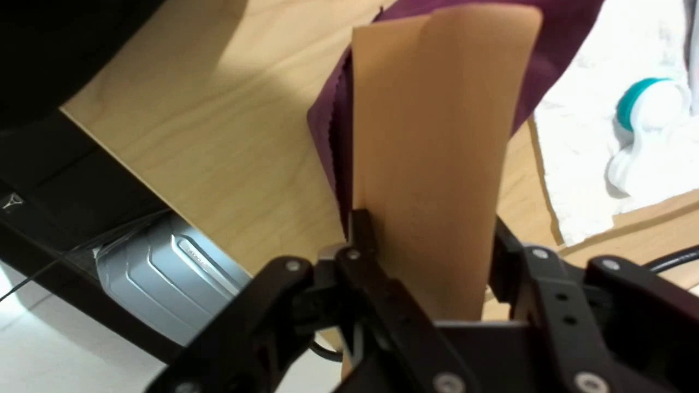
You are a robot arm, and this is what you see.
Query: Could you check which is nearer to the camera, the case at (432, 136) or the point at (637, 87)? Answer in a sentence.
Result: Between the case at (432, 136) and the point at (637, 87), the one that comes first in depth is the case at (432, 136).
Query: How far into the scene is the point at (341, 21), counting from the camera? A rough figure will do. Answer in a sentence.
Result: From the lens, the point at (341, 21) is about 18 cm away.
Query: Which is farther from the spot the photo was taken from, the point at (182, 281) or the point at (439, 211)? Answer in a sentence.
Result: Of the point at (182, 281) and the point at (439, 211), the one with the larger depth is the point at (182, 281).
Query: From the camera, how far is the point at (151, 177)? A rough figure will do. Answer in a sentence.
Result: The distance from the camera to the point at (151, 177) is 19 cm.
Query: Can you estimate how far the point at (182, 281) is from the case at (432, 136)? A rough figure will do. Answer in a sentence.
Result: A straight line from the case at (432, 136) to the point at (182, 281) would be 87 cm long.
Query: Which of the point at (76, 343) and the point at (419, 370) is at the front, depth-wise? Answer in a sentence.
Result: Comparing the point at (76, 343) and the point at (419, 370), the smaller distance from the camera belongs to the point at (419, 370).
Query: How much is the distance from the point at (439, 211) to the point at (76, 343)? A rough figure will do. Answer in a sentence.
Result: The distance separating the point at (439, 211) and the point at (76, 343) is roughly 113 cm.
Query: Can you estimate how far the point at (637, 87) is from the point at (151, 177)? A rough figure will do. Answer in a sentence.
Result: The point at (151, 177) and the point at (637, 87) are 25 cm apart.
